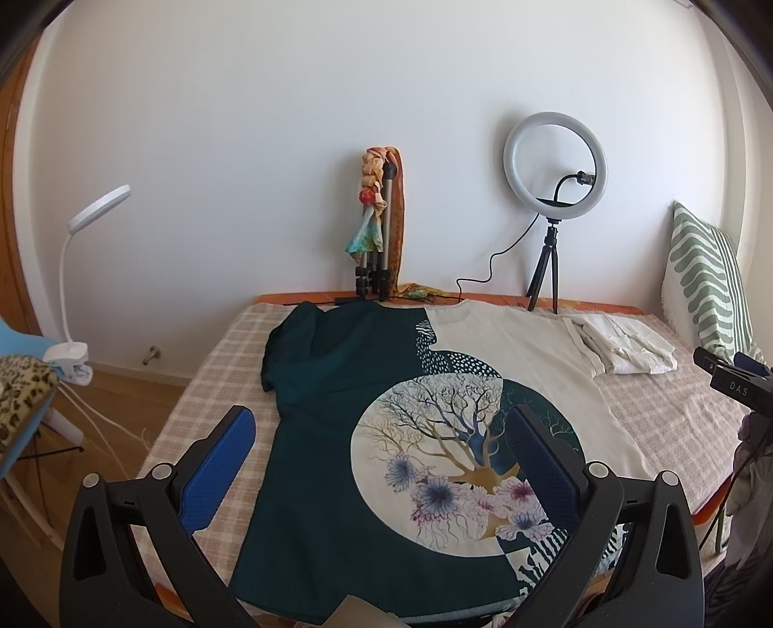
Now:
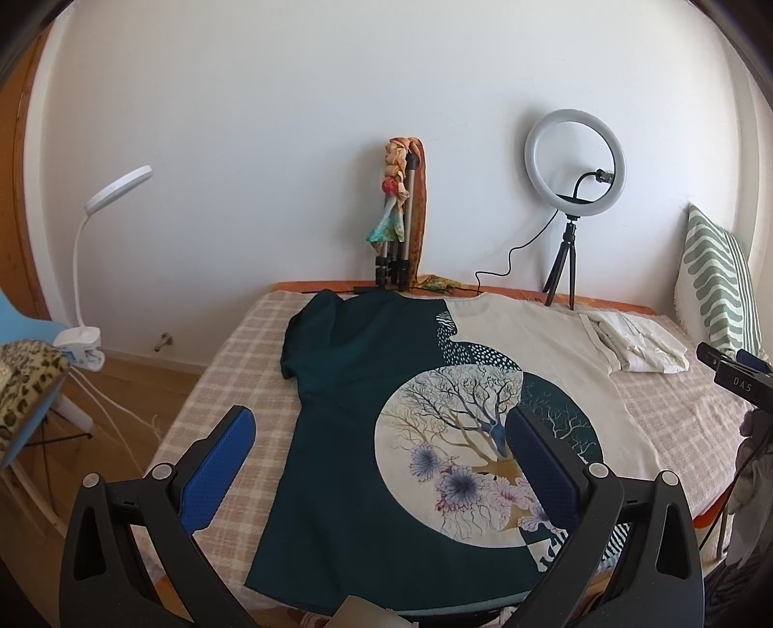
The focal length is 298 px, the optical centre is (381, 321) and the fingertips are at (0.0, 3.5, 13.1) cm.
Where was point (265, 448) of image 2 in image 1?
[246, 459]
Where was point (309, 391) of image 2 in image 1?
[289, 402]
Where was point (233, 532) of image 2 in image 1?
[215, 541]
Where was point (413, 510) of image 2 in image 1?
[388, 520]
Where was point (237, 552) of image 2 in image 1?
[219, 561]
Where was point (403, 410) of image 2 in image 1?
[379, 421]
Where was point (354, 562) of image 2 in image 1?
[331, 570]
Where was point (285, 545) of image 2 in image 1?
[264, 553]
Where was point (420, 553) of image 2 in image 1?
[395, 562]
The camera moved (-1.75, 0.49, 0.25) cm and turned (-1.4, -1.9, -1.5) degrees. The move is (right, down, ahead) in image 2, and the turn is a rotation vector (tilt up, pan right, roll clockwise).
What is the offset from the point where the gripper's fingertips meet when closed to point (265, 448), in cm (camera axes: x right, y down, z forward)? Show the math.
In image 1: (246, 459)
Lens distortion: too large to triangulate
Estimated depth: about 26.8 cm
Right of the camera: about -11.8 cm
Down from the camera: about 12.9 cm
Offset = (right, down, depth) - fingertips = (-11.8, 12.9, 26.8) - (0.0, 3.5, 13.1) = (-11.8, 9.4, 13.7) cm
Between the fingers? no
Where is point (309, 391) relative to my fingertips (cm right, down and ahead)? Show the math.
In image 1: (289, 402)
Lens distortion: too large to triangulate
Estimated depth: about 33.1 cm
Right of the camera: about -8.2 cm
Down from the camera: about 8.1 cm
Offset = (right, down, depth) - fingertips = (-8.2, 8.1, 33.1) - (0.0, 3.5, 13.1) = (-8.2, 4.6, 20.0) cm
Between the fingers? no
